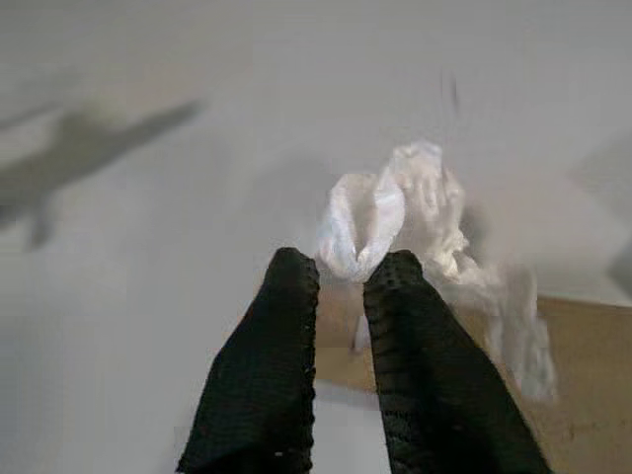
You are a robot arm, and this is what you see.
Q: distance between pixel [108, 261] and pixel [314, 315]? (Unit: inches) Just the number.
7.4

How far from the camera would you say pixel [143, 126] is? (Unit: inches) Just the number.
11.5

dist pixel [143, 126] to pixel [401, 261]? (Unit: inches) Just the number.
10.3

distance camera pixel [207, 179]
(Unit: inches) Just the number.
9.7

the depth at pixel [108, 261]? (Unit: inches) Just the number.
8.9

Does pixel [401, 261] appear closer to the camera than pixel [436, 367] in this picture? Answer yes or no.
no

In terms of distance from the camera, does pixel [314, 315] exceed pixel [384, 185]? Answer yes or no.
no

